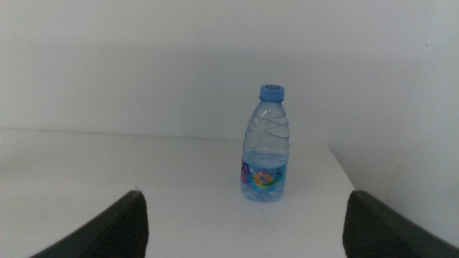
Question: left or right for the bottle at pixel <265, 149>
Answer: Going by the photo, right.

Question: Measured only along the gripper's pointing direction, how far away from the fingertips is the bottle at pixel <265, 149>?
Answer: About 11.8 in.

